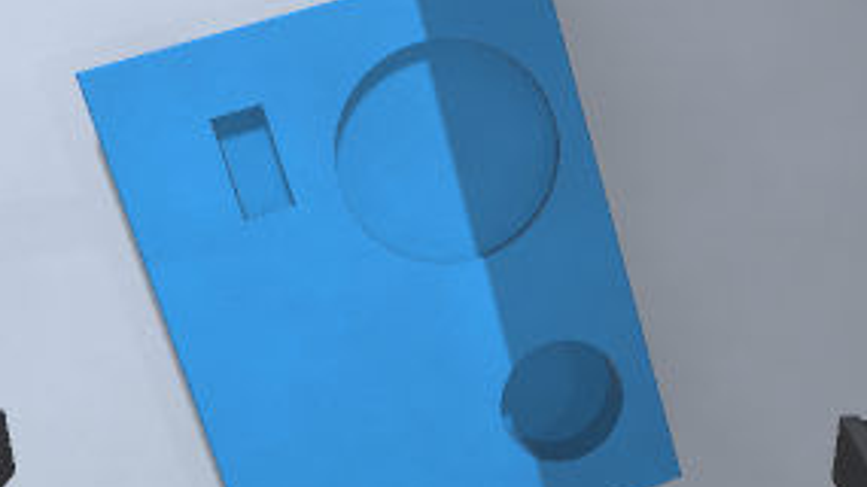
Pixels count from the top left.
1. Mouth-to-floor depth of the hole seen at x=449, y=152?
about 0.3 cm
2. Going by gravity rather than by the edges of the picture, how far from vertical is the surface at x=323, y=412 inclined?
about 90°
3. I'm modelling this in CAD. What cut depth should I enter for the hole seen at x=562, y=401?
about 1.0 cm
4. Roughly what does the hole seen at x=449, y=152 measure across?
about 4.3 cm
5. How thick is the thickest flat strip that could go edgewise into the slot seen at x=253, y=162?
about 1.0 cm
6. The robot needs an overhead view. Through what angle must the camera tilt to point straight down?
about 13°
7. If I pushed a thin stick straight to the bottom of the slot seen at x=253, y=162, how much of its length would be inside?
about 0.4 cm
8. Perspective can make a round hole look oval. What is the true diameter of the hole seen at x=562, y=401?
about 2.5 cm
